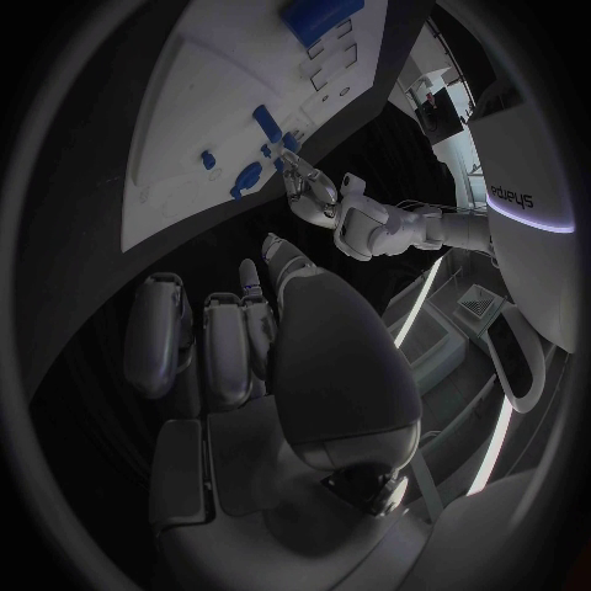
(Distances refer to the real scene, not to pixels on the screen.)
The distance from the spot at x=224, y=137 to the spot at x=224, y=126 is 17 millimetres.
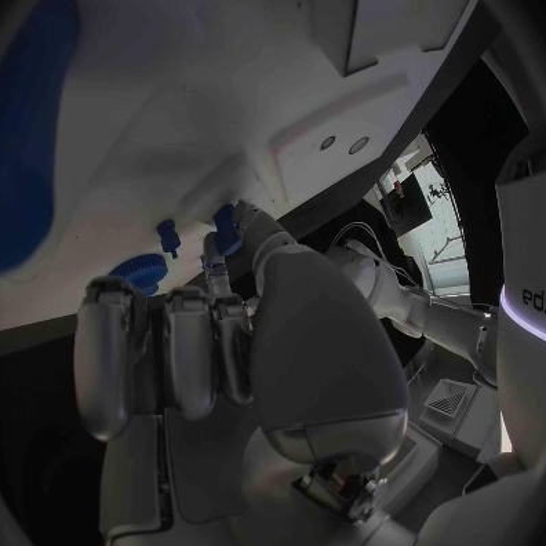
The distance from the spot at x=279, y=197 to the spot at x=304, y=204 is 111 millimetres.
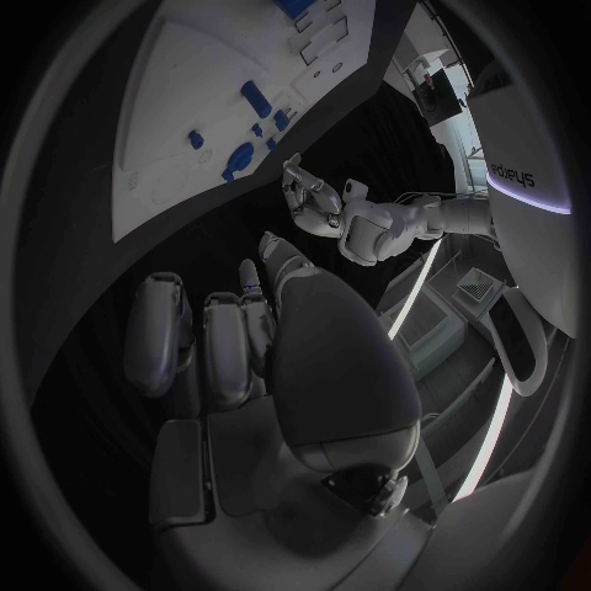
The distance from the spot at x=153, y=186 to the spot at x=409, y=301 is 1984 millimetres.
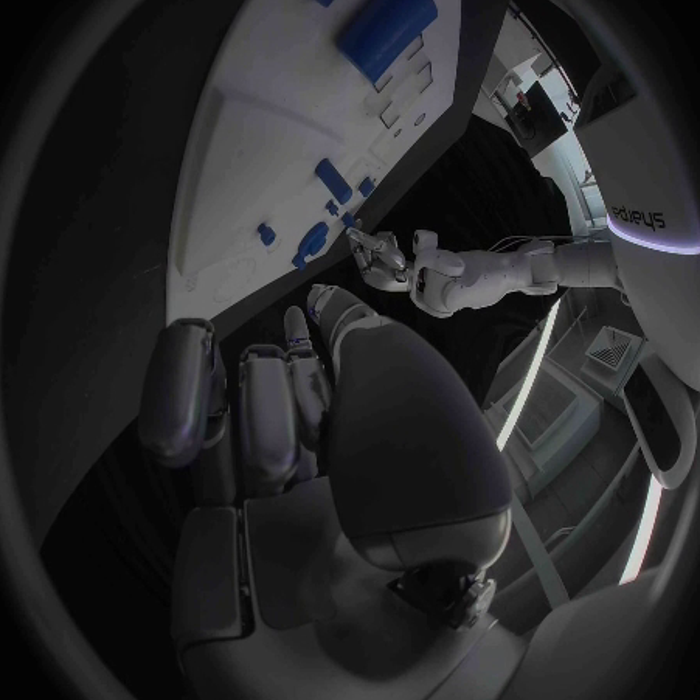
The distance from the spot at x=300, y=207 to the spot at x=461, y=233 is 1158 millimetres.
